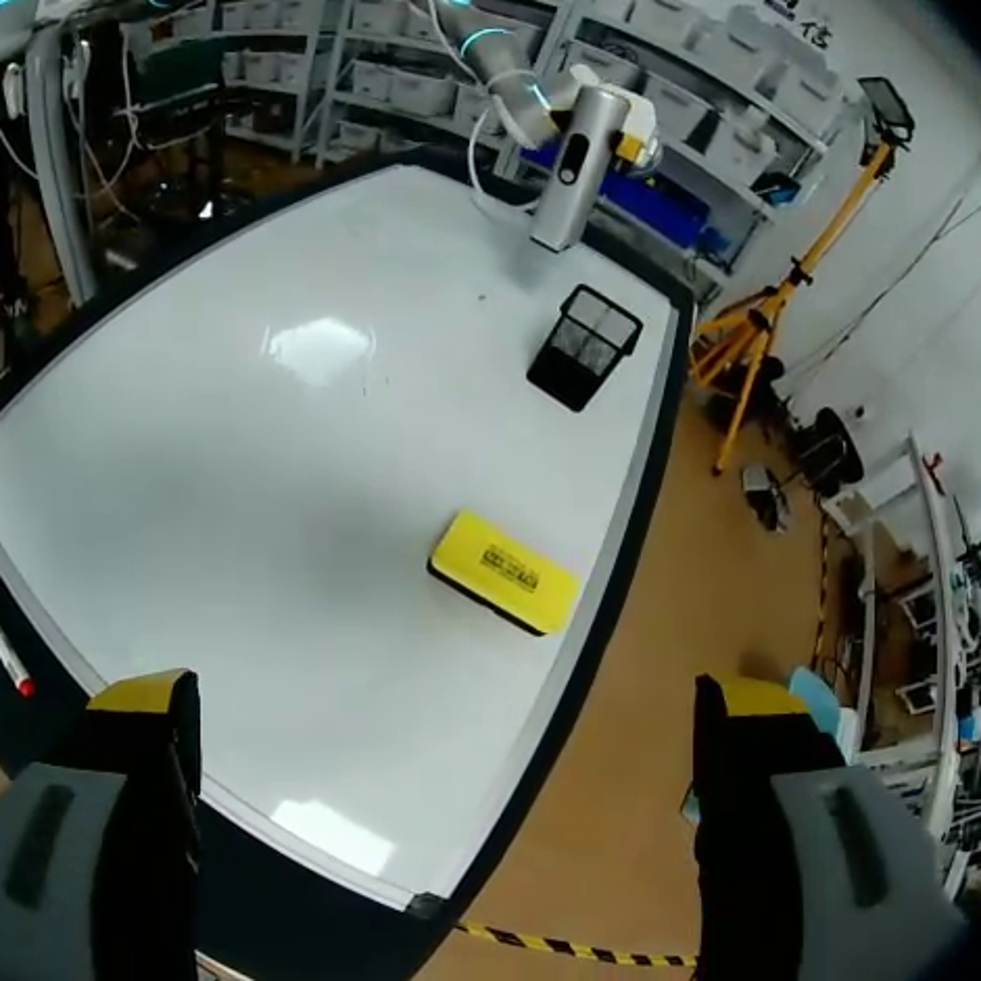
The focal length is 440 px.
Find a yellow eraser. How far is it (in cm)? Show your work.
Location: (489, 564)
Endpoints: (443, 538), (569, 613)
Apparent span = √((569 - 443)² + (613 - 538)²) = 147 px
Real span ≈ 10.9 cm
Depth = focal length · real span / apparent span = 440 · 10.9 / 147 = 32.6 cm
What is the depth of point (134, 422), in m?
0.318
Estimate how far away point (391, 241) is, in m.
0.526
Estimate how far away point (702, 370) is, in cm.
181.9
